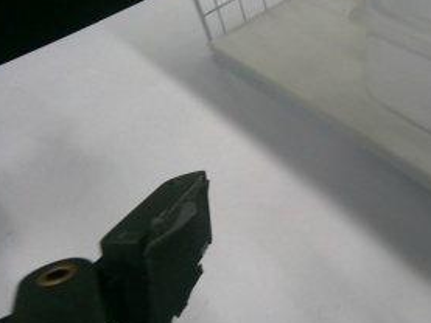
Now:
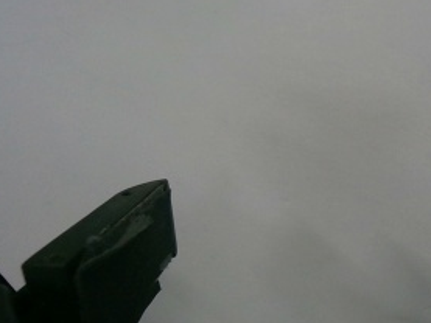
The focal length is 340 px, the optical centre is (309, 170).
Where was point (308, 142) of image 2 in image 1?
out of view
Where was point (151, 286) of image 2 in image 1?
on the gripper
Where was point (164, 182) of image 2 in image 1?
on the gripper
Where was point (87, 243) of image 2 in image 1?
on the gripper
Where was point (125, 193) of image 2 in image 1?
on the gripper
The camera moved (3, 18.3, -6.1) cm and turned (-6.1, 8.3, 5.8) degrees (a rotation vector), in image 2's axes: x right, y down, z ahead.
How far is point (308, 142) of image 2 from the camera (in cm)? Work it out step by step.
Same point in image 1: out of view, so can't triangulate
Depth ≈ 16.0 cm
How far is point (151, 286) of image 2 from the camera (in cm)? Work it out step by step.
Same point in image 1: it moves with the camera, so can't triangulate
Depth ≈ 7.5 cm
